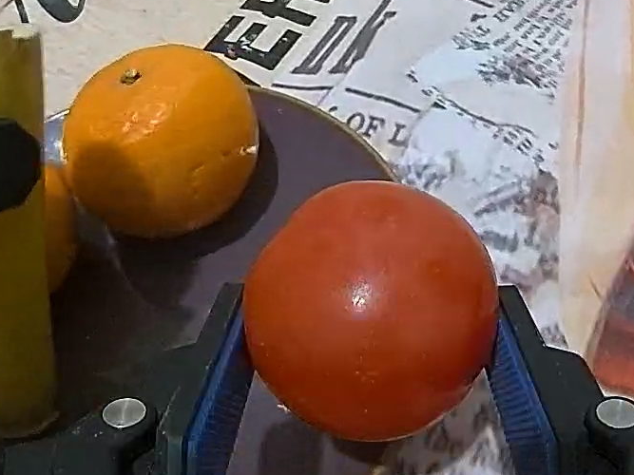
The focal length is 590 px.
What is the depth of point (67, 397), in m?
0.15
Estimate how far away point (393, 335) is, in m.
0.09
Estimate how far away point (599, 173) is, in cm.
19.7
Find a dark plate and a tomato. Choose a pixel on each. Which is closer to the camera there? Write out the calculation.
Dark plate: at (131, 299), depth ≈ 17.8 cm
Tomato: at (374, 294), depth ≈ 9.0 cm
Depths: 9.0 < 17.8
Answer: tomato
